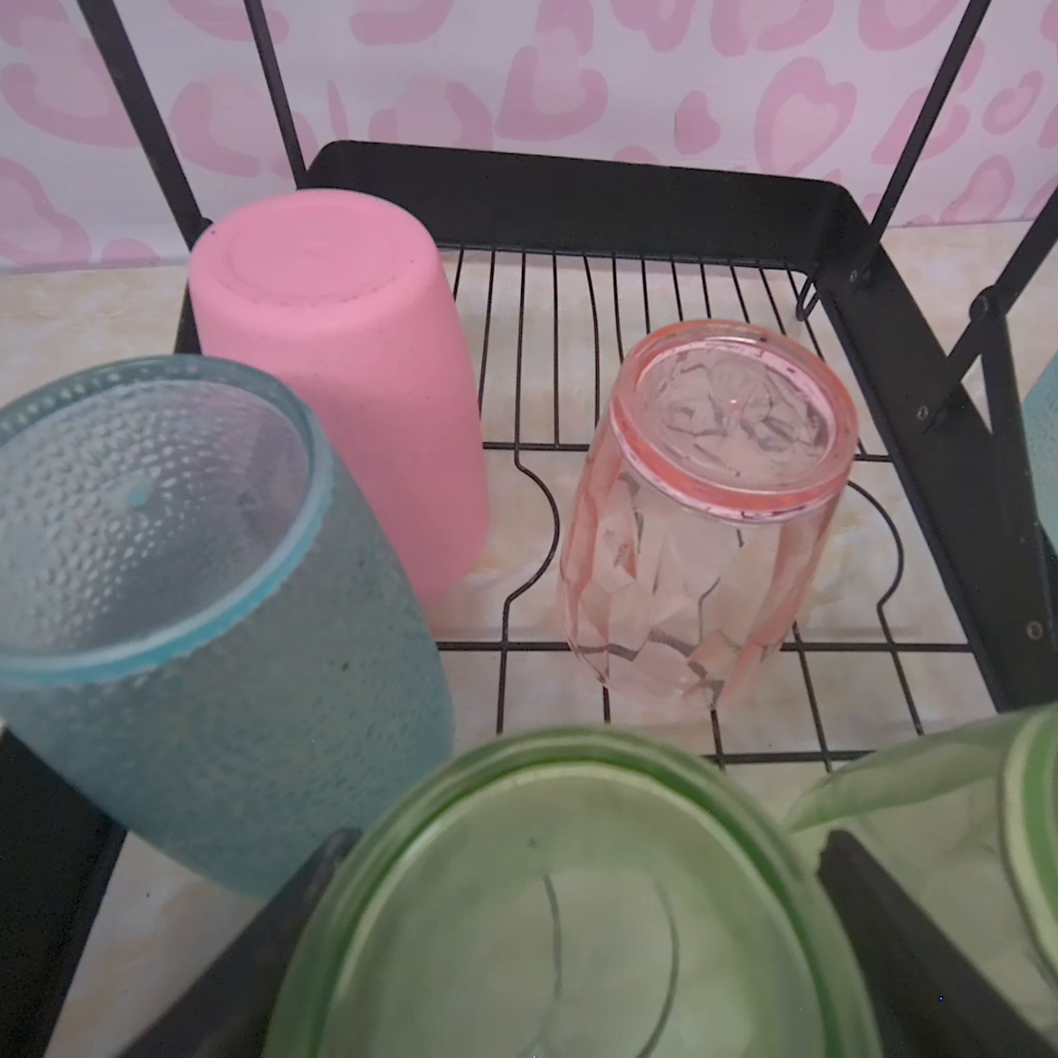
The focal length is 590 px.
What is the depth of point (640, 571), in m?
0.157
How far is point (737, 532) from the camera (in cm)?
13.7
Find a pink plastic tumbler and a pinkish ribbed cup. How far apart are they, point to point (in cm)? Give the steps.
Pink plastic tumbler: pixel (349, 367), depth: about 13.9 cm
Pinkish ribbed cup: pixel (697, 532), depth: about 13.9 cm
Gap in the image plane: about 8.9 cm
Depth gap = 13.9 - 13.9 = 0.0 cm
Straight-line distance = sqrt(gap in the image plane^2 + depth gap^2) = sqrt(8.9^2 + 0.0^2) = 8.9 cm
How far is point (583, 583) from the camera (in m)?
0.182
